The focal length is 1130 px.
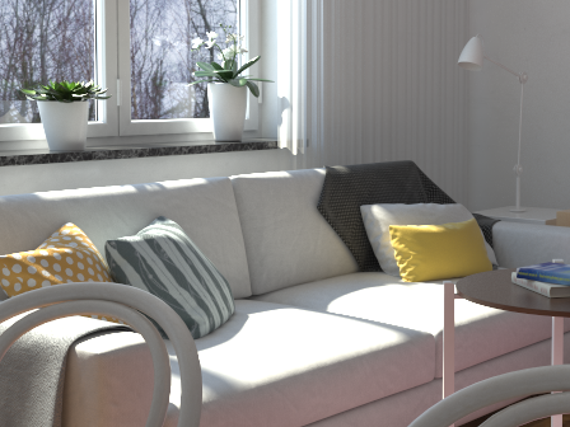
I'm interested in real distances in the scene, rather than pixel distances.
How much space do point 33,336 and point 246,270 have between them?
129 centimetres

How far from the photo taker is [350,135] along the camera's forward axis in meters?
4.63

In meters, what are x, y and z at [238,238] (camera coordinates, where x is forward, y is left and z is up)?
(3.74, 0.15, -0.08)

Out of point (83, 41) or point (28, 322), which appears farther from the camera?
point (83, 41)

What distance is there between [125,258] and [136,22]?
138 cm

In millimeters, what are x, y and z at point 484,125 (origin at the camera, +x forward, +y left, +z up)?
(5340, -954, 423)

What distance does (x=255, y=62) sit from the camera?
15.1ft

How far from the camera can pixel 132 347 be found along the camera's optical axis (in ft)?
8.07

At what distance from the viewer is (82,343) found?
2.47m

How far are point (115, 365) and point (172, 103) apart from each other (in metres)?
2.05

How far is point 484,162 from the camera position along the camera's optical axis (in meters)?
5.36

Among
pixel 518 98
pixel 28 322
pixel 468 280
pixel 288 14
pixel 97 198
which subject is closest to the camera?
pixel 28 322

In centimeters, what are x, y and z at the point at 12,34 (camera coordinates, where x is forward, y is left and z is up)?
(380, 90, 59)

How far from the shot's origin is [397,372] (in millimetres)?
3158

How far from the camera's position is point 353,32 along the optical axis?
4577 millimetres

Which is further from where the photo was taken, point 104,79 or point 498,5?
point 498,5

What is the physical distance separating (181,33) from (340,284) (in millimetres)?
1188

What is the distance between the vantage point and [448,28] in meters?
5.10

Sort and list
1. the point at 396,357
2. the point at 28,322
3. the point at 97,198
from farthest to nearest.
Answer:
1. the point at 97,198
2. the point at 396,357
3. the point at 28,322

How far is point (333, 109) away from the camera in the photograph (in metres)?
4.54

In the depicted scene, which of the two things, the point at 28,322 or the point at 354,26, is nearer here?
the point at 28,322

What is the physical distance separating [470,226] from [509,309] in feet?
5.41

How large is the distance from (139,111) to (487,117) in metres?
1.87
